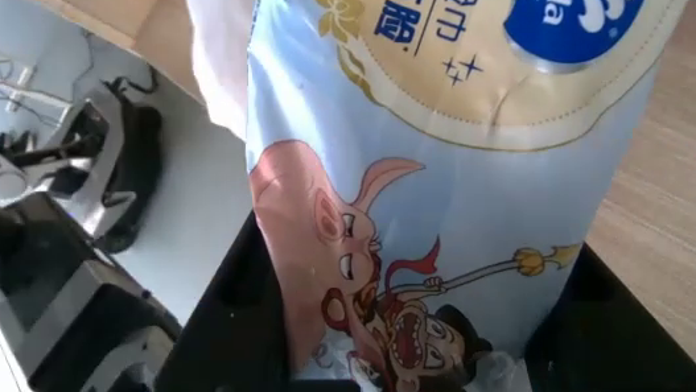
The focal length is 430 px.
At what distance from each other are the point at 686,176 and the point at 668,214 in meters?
0.03

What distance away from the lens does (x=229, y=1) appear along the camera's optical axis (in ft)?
1.39

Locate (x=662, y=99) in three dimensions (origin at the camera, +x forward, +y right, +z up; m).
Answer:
(0.320, 0.239, 0.073)

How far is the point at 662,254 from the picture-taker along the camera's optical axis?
0.990ft

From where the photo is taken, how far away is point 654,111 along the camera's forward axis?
1.053 ft

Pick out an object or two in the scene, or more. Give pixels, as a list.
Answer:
- pack (451, 184)

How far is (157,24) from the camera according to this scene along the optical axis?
2.184 feet

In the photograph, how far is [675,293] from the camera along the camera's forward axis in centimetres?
29.4

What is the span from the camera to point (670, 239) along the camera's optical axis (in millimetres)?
301

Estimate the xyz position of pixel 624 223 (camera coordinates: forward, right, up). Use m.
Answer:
(0.317, 0.206, -0.021)

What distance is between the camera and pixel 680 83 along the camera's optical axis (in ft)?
1.04

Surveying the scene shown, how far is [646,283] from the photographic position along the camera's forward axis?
303 mm

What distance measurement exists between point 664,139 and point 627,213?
0.202 ft
